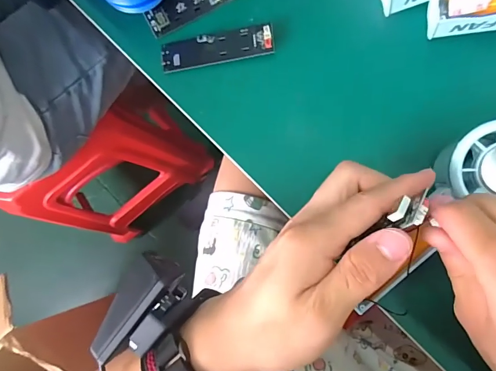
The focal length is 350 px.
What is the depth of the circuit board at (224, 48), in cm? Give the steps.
Opposite edges: (161, 58), (273, 37)
Physical span ≈ 9.0 cm
Span in pixels = √((273 − 161)² + (58 − 37)²) = 114 px
Distance from the camera = focal length × physical span / span in pixels = 350 × 9.0 / 114 = 27.6 cm
